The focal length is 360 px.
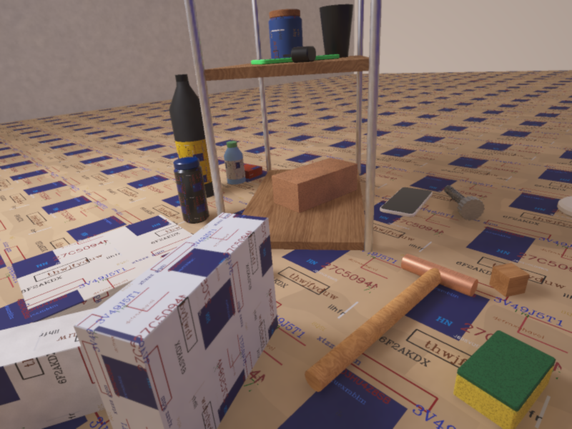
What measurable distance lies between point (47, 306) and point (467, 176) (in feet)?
3.243

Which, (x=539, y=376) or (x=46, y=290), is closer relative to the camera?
(x=539, y=376)

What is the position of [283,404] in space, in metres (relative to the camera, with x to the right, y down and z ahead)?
(-0.003, 0.201, 0.381)

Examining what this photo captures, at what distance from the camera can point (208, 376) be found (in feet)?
1.100

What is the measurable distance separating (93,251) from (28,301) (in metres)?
0.135

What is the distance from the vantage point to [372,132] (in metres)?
0.566

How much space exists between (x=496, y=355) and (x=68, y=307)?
0.512 metres

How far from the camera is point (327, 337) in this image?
466mm

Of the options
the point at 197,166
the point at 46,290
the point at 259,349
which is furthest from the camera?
the point at 197,166

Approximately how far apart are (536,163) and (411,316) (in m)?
0.849

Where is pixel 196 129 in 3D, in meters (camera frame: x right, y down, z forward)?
(-0.223, -0.211, 0.894)

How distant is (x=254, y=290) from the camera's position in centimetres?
41.0

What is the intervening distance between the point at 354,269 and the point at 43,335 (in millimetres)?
437

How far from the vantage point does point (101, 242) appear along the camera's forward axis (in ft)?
2.086

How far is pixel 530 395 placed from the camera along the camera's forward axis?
34.1 cm

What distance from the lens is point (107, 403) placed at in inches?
11.83

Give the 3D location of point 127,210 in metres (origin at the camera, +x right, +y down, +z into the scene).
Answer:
(-0.406, -0.010, 0.922)

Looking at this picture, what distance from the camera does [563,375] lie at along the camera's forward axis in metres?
0.392

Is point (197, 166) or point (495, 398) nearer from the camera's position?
point (495, 398)

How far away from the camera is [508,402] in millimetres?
328

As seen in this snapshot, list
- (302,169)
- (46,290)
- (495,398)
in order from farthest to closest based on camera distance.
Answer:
(302,169) > (46,290) > (495,398)

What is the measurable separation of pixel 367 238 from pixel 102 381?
1.540 ft
